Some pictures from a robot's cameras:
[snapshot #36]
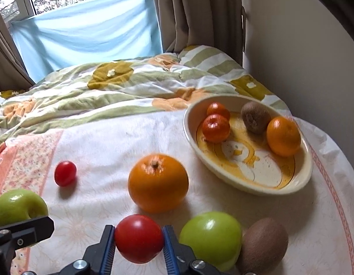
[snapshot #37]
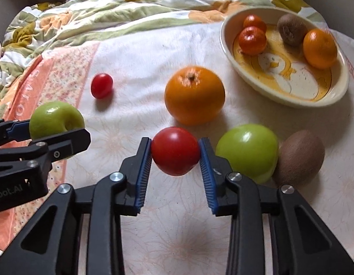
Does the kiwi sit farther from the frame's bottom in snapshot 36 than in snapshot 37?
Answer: no
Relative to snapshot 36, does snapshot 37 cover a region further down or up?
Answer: down
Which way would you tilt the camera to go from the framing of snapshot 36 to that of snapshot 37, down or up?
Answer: down
